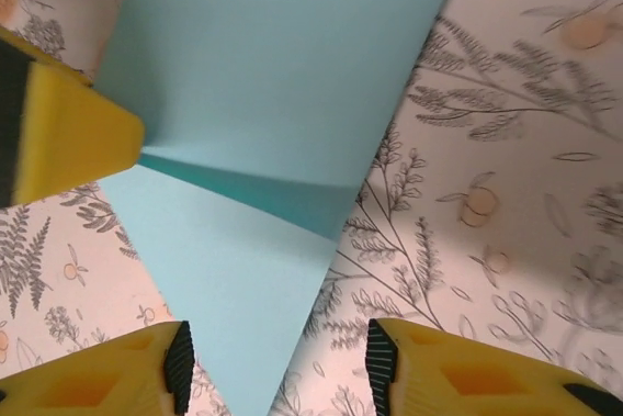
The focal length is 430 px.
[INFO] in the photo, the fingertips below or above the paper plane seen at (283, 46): below
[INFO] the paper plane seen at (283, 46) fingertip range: 108 mm
